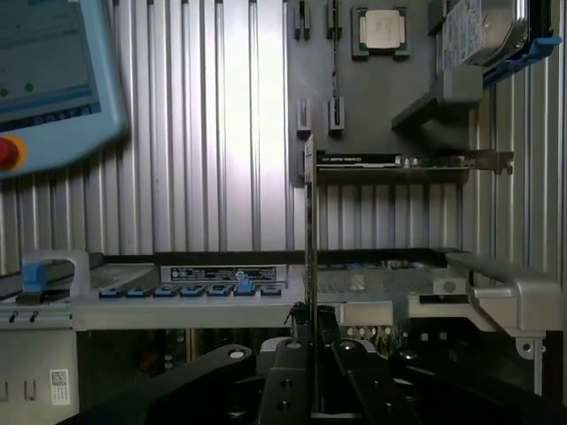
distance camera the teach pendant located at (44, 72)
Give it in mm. 368 millimetres
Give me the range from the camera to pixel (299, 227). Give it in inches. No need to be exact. 16 inches
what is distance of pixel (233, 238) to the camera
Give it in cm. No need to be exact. 41 centimetres
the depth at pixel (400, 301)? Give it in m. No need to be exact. 0.25 metres
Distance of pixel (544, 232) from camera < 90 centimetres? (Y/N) Y
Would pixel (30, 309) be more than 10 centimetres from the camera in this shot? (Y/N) Y
